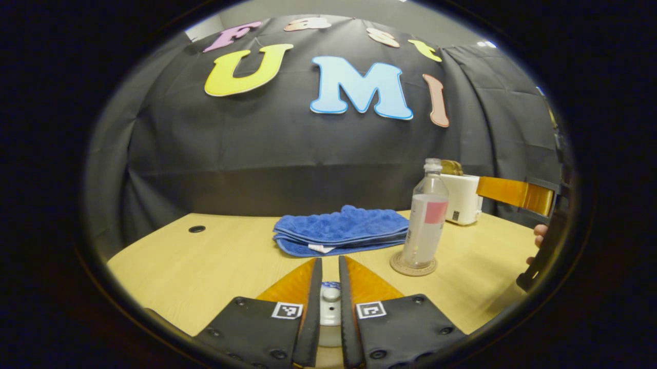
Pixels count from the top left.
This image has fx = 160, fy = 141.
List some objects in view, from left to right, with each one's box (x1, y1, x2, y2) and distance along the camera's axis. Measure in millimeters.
- blue towel: [274, 205, 408, 244]; 387 mm
- blue towel: [276, 239, 404, 257]; 299 mm
- blue letter M: [310, 56, 413, 120]; 456 mm
- round cork coaster: [390, 251, 437, 276]; 253 mm
- clear plastic bottle: [401, 158, 449, 269]; 200 mm
- white toaster: [440, 174, 483, 225]; 347 mm

